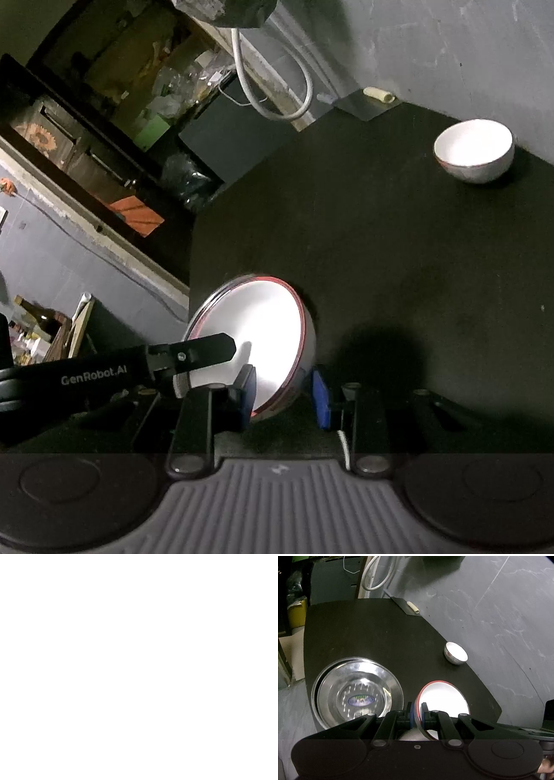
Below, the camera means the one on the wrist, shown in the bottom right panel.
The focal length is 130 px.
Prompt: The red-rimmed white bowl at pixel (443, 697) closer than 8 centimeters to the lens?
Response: No.

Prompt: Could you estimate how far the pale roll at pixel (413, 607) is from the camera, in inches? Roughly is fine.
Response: About 21 inches.

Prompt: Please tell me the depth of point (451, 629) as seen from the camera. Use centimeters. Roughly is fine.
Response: About 46 centimeters.

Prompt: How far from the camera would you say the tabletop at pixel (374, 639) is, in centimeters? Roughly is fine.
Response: About 35 centimeters.

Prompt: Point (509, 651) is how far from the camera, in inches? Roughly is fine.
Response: About 13 inches.

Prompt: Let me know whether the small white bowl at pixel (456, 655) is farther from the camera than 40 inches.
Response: No.

